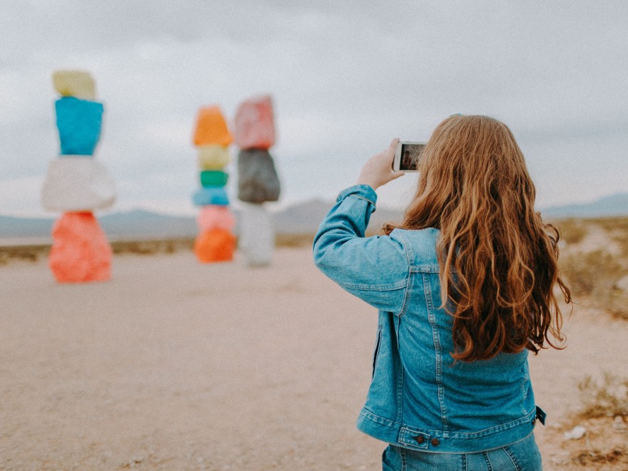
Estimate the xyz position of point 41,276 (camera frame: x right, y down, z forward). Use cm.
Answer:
(-612, 91, 1089)

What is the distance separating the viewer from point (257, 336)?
5.50 metres

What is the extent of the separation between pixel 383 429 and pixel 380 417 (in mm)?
30

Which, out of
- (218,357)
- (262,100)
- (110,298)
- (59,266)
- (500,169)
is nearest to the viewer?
(500,169)

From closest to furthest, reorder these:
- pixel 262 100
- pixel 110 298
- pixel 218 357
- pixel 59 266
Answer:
pixel 218 357 < pixel 110 298 < pixel 59 266 < pixel 262 100

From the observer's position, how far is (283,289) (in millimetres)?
8723

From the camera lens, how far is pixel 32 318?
5.88 metres

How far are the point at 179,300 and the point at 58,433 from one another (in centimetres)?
493

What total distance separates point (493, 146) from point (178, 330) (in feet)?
16.8

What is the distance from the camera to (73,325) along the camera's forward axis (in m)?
5.69

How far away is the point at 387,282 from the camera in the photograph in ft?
3.82

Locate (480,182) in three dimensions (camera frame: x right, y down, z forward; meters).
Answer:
(0.40, -0.13, 1.17)

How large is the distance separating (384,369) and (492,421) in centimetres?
31

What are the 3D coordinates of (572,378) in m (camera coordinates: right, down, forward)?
(1.97, 1.09, 3.73)

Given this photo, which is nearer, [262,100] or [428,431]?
[428,431]

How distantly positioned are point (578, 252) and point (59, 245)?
8899 mm

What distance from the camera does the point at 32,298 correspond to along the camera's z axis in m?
7.42

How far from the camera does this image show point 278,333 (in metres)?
5.66

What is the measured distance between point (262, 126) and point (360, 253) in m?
11.1

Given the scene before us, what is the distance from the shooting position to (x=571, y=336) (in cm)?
517

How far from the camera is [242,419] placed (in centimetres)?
324

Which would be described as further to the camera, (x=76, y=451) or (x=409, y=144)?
(x=76, y=451)
